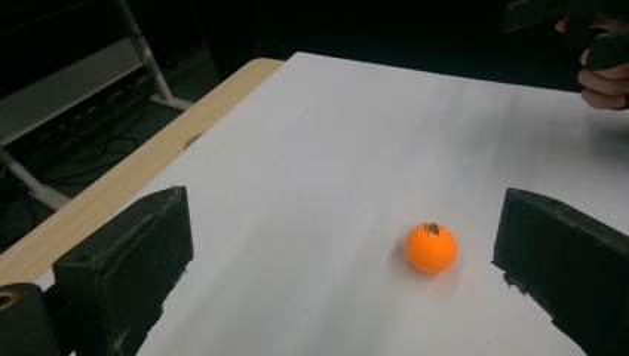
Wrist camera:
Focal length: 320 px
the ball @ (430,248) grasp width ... 4.0 centimeters.
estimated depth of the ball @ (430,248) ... 24.5 centimeters.
